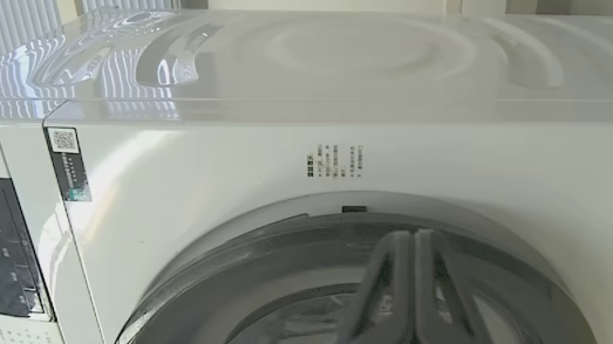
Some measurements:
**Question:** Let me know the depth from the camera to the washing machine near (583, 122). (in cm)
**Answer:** The distance from the camera to the washing machine near (583, 122) is 40.4 cm.

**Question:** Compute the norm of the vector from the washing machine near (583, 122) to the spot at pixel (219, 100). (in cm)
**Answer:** The actual distance between the washing machine near (583, 122) and the spot at pixel (219, 100) is close to 27.7 cm.

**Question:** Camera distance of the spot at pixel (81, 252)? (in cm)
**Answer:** The image puts the spot at pixel (81, 252) at a depth of 49.5 cm.

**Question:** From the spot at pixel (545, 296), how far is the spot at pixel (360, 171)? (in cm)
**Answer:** From the spot at pixel (545, 296) to the spot at pixel (360, 171) it is 17.5 cm.

